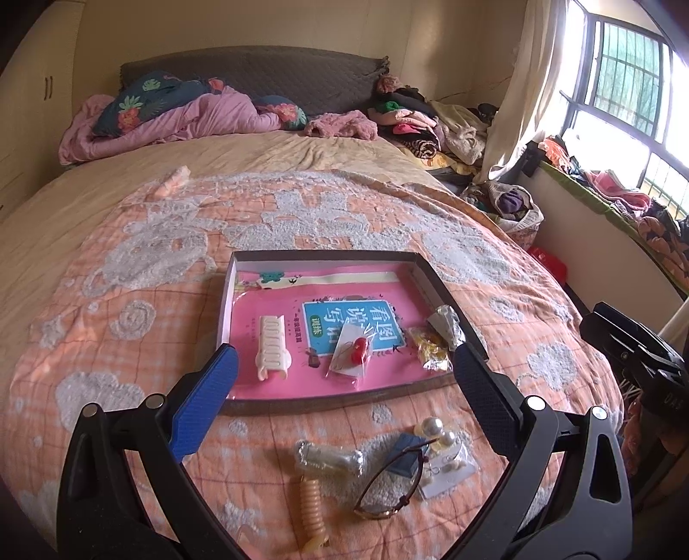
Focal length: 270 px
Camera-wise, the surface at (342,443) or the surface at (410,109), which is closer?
That would be the surface at (342,443).
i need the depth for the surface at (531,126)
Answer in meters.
About 1.25 m.
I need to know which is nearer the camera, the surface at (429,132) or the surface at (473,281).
The surface at (473,281) is closer to the camera.
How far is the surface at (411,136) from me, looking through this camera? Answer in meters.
About 1.50 m.
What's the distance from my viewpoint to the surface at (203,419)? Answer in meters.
The surface at (203,419) sits about 0.07 m away.
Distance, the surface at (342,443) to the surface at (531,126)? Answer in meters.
I'd say 2.01 m.
